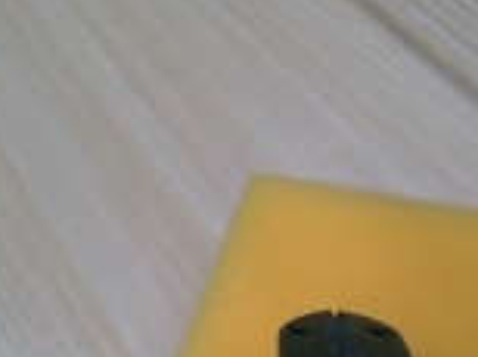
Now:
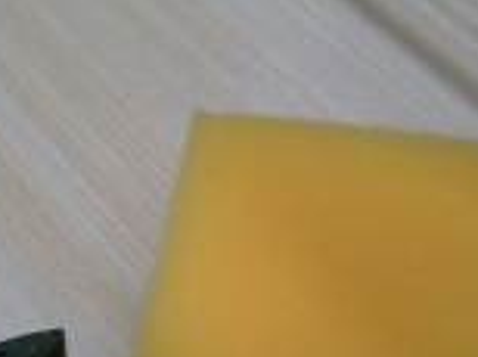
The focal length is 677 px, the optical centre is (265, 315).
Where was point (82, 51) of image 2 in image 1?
[177, 45]
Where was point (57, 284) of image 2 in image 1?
[130, 197]
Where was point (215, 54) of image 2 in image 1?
[278, 54]
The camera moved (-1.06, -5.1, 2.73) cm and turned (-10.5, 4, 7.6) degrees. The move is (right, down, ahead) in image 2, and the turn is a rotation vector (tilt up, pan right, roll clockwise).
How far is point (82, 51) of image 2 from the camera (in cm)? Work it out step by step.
In image 1: (177, 45)
Lens distortion: small
Without the rotation = (177, 45) rotated by (10.5, -4, -7.6) degrees = (70, -97)
Shift in y = -97 − 51 = -148 px
Pixels from centre = -97 − 315 = -412 px
Depth = (focal length × move down − pixels from centre × move ahead) / shift = (677 × (-5.1) − (-412) × 2.73) / (-148) = (-3452.7 − (-1124.76)) / (-148) = -2327.94 / (-148) = 15.7 cm
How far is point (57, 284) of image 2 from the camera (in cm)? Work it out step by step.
In image 1: (130, 197)
Lens distortion: small
Without the rotation = (130, 197) rotated by (10.5, -4, -7.6) degrees = (48, 84)
Shift in y = 84 − 284 = -200 px
Pixels from centre = 84 − 315 = -231 px
Depth = (focal length × move down − pixels from centre × move ahead) / shift = (677 × (-5.1) − (-231) × 2.73) / (-200) = (-3452.7 − (-630.63)) / (-200) = -2822.07 / (-200) = 14.1 cm
